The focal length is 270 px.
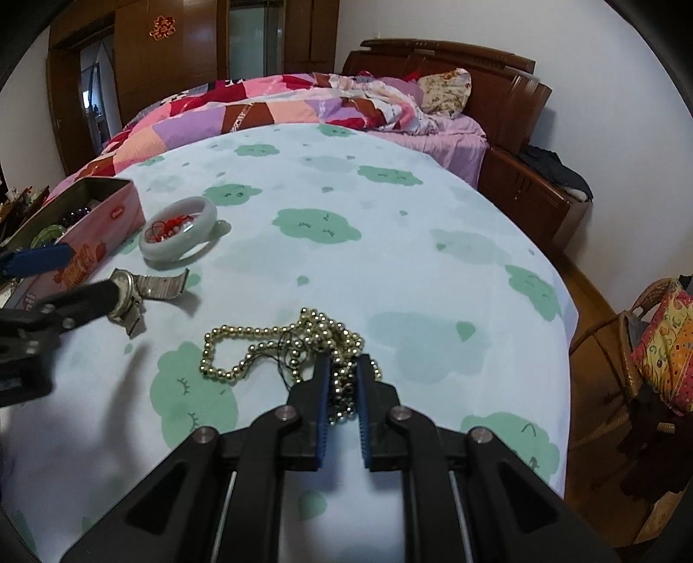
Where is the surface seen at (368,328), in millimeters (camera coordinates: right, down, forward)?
(16, 18, 140)

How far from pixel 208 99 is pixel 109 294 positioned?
1.128 meters

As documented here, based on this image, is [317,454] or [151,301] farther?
[151,301]

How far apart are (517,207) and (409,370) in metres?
1.298

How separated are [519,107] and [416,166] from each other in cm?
128.8

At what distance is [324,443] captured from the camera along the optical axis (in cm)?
7.7

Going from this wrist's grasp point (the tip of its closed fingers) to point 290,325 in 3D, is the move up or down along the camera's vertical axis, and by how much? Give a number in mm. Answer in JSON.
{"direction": "up", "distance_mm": 21}

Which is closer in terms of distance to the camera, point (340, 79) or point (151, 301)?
point (151, 301)

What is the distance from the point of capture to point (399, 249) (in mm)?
184

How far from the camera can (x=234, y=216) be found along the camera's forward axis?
0.688 ft

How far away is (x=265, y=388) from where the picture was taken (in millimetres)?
116

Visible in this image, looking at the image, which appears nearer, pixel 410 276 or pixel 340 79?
pixel 410 276

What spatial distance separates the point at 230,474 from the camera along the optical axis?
6.3cm

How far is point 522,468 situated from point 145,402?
160 millimetres

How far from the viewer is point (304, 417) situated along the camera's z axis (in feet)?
0.259

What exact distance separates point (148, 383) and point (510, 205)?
4.636 ft

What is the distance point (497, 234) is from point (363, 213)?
12.1cm

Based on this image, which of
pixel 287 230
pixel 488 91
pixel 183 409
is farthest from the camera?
pixel 488 91

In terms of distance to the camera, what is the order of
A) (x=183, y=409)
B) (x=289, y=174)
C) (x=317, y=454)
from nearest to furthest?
(x=317, y=454) → (x=183, y=409) → (x=289, y=174)

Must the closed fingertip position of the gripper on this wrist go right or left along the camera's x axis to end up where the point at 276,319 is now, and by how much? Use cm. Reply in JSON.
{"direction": "left", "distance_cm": 3.5}

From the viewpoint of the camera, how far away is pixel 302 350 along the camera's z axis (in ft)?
0.422

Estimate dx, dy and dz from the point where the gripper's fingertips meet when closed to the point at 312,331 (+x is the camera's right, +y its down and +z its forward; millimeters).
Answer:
(-14, -19, 2)

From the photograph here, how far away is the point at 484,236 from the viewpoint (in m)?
0.198

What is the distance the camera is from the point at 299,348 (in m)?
0.128

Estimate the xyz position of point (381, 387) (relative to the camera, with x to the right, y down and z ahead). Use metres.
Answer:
(0.016, 0.035, 0.095)

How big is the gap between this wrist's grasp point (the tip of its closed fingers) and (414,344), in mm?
40

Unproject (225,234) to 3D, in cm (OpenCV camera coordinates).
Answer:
(-8.9, -4.8, 19.3)
